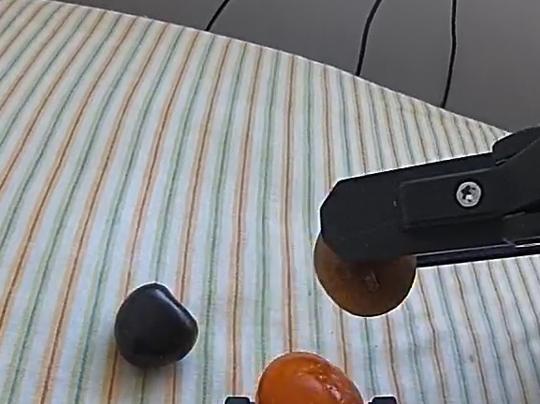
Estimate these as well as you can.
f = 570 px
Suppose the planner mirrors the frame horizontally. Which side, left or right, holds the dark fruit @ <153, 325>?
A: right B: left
A

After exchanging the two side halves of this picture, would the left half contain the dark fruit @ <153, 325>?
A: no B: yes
A

